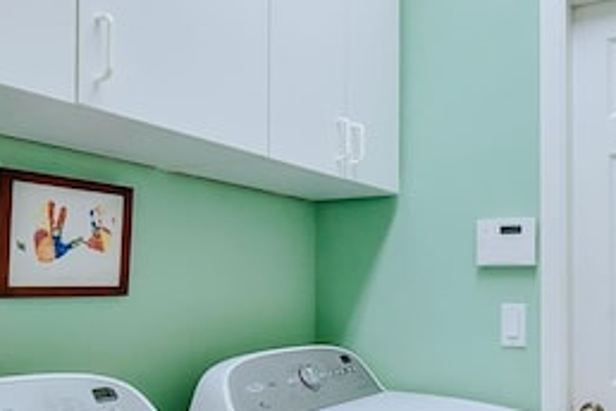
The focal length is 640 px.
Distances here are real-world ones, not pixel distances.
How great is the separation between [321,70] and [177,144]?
1.53 feet

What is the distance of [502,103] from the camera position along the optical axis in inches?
73.2

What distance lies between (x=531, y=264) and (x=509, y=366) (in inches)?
12.0

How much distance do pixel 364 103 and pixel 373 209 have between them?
37cm

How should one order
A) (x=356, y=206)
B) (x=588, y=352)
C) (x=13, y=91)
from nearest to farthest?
(x=13, y=91)
(x=588, y=352)
(x=356, y=206)

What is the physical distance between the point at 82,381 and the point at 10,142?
50cm

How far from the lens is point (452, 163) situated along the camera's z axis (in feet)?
6.31

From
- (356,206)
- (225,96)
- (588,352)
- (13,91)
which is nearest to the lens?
(13,91)

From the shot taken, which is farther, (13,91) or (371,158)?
(371,158)

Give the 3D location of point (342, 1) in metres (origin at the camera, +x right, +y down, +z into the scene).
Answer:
(0.11, -0.53, 1.79)

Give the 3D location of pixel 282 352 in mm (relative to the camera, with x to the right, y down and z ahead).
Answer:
(-58, 396, 1680)

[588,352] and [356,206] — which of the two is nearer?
[588,352]

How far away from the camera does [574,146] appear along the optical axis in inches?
70.1

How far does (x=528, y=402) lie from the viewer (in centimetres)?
168

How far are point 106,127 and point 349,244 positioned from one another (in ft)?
3.27

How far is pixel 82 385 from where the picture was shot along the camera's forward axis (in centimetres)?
121

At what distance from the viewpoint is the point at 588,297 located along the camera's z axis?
170 cm

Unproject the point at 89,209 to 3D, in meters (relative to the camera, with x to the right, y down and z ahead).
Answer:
(-0.46, 0.02, 1.48)

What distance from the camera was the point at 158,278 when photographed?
5.36ft

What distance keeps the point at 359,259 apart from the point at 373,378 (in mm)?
390

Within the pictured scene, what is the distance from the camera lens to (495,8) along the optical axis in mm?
1922

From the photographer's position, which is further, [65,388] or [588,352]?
[588,352]

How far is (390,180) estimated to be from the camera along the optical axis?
194 cm
